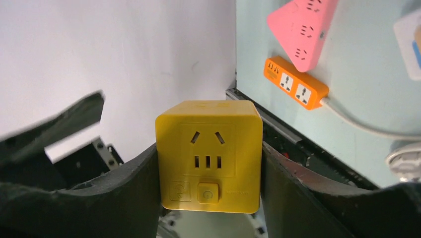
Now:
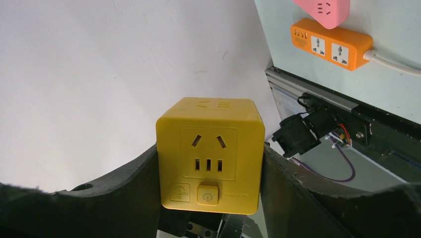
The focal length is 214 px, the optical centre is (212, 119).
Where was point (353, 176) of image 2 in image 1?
hidden
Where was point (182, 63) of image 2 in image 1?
[152, 60]
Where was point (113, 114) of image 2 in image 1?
[57, 91]
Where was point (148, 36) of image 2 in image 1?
[125, 21]
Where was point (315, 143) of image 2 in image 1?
hidden
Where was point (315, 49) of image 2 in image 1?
[282, 84]
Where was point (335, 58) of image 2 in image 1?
[298, 96]
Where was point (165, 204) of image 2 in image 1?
moved
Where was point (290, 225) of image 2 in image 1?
on the gripper
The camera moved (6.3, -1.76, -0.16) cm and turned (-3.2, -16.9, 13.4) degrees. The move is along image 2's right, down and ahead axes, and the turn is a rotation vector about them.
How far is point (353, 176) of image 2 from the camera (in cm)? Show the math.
Match in image 1: hidden, so can't triangulate
Depth by eye: about 57.8 cm
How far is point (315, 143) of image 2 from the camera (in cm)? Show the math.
Match in image 1: hidden, so can't triangulate
Depth by eye: about 48.0 cm
